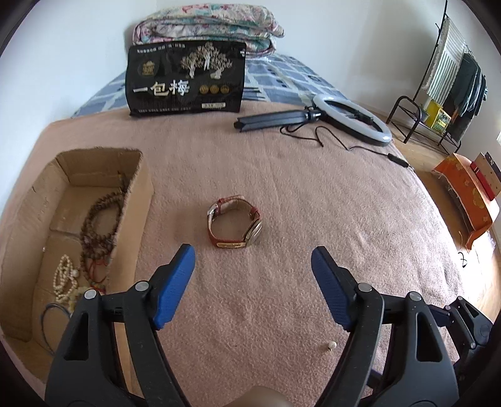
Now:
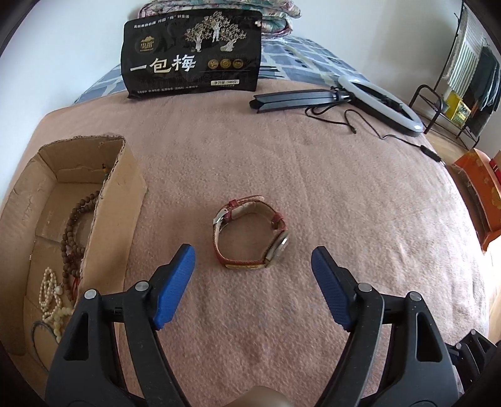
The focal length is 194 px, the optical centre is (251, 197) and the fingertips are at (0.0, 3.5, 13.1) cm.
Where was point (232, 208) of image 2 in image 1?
[220, 204]
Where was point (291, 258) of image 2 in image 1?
[265, 241]
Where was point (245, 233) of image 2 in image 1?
[231, 223]
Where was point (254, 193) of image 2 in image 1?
[236, 193]
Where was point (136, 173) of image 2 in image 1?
[148, 180]
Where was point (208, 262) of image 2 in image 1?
[204, 243]
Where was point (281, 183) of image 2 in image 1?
[257, 187]
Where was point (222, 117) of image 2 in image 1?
[211, 136]
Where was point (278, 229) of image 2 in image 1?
[254, 219]
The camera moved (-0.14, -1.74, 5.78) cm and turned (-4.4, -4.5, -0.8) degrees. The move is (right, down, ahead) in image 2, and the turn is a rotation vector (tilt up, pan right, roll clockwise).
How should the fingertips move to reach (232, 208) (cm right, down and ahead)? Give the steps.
Match in image 1: (220, 204)
Lens distortion: small
Corrected for the turn = (220, 204) rotated by (4.4, 4.5, 0.8) degrees = (235, 189)
Parallax in y = 189 - 208 = -19 px
Pixels from centre = 189 - 197 = -8 px
Depth = (focal length * move down - pixels from centre * move ahead) / parallax = (194 * (-1.74) - (-8) * 5.78) / (-19) = (-337.56 - (-46.24)) / (-19) = -291.32 / (-19) = 15.3 cm
Right of the camera = (x - centre x) * depth / focal length = (232 - 251) * 15.3 / 194 = -1.5 cm
Down from the camera = (y - centre y) * depth / focal length = (208 - 197) * 15.3 / 194 = 0.9 cm
From the fingertips = (right, down, depth) - fingertips = (-1.5, 0.9, 15.3) - (0.0, 3.5, 13.1) = (-1.5, -2.6, 2.2) cm
Between the fingers? no
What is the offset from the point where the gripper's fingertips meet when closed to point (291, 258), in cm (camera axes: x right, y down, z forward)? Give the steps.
Match in image 1: (265, 241)
Lens distortion: small
Corrected for the turn = (265, 241) rotated by (4.4, 4.5, 0.8) degrees = (280, 226)
Parallax in y = 226 - 258 = -32 px
Pixels from centre = 226 - 197 = 29 px
Depth = (focal length * move down - pixels from centre * move ahead) / parallax = (194 * (-1.74) - 29 * 5.78) / (-32) = (-337.56 - 167.62) / (-32) = -505.18 / (-32) = 15.8 cm
Right of the camera: about 3.5 cm
Down from the camera: about 5.3 cm
From the fingertips = (right, down, depth) - fingertips = (3.5, 5.3, 15.8) - (0.0, 3.5, 13.1) = (3.5, 1.8, 2.7) cm
Between the fingers? no
